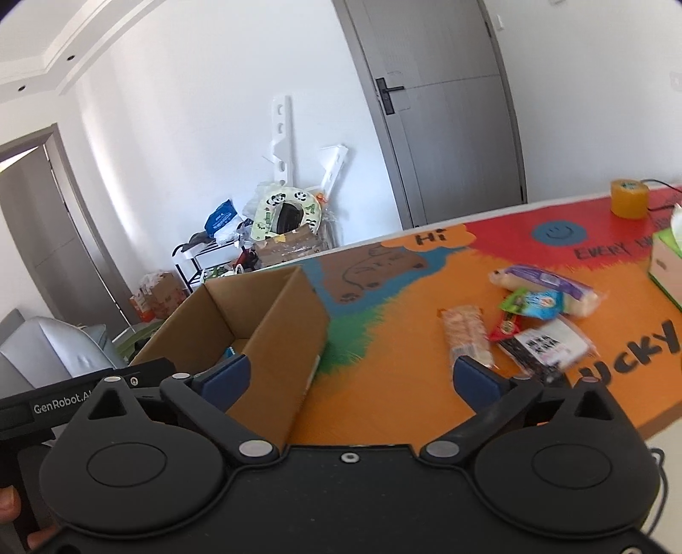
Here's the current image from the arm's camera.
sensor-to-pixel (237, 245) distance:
181 centimetres.
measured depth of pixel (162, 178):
198 centimetres.
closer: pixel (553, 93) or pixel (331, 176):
Pixel (553, 93).
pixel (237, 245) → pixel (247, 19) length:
146 centimetres.
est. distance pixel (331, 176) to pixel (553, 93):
130 centimetres.
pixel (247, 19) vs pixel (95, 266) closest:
Pixel (247, 19).
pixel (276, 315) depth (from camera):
27 centimetres.
